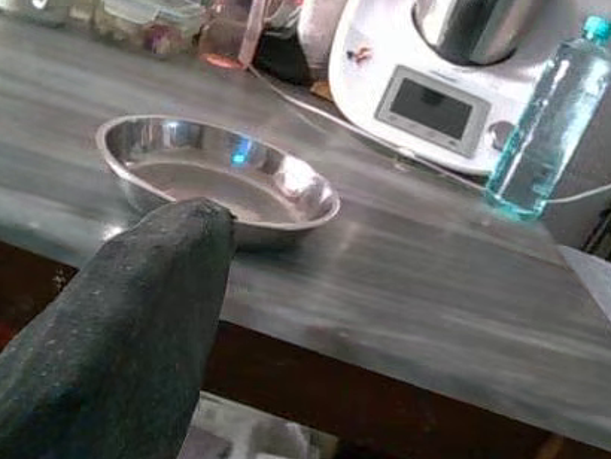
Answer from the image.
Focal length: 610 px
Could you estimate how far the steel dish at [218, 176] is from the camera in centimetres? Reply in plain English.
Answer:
Roughly 43.6cm.
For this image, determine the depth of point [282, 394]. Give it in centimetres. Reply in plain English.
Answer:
The camera is 36.3cm from point [282, 394].
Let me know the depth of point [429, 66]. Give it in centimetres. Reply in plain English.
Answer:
72.6cm.
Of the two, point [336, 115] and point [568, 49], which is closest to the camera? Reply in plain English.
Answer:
Point [568, 49] is nearer.
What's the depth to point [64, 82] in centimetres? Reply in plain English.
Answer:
It's about 52.7cm away.
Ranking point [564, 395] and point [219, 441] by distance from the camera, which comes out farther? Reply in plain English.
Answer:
Point [219, 441] is farther.
